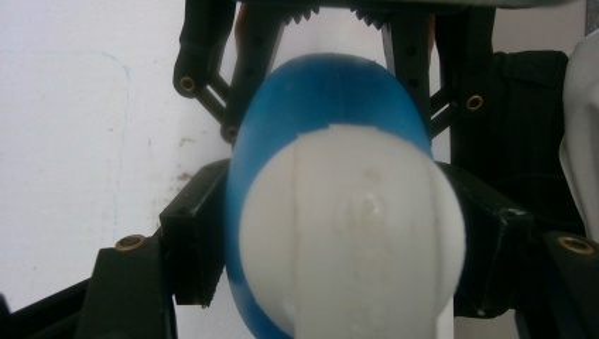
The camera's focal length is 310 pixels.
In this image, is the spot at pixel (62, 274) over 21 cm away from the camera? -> Yes
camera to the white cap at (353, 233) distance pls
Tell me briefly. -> 5.8 cm from the camera.
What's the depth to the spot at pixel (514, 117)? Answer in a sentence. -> That's 38.4 cm.
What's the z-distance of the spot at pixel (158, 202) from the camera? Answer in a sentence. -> I'd estimate 27.5 cm.
